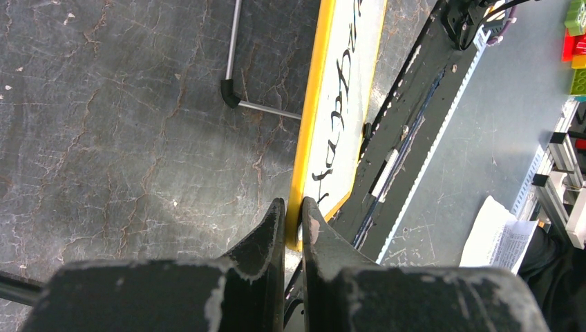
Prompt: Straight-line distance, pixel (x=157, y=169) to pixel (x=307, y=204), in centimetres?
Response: 16.6 centimetres or so.

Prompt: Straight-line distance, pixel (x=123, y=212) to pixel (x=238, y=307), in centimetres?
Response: 23.6 centimetres or so.

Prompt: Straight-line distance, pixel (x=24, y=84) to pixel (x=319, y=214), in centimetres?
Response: 21.2 centimetres or so.

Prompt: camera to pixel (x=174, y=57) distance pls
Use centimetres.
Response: 23.6 centimetres, roughly.

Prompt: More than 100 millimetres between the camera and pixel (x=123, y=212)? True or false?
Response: True.

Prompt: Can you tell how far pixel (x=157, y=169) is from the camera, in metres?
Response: Estimated at 0.244 metres.

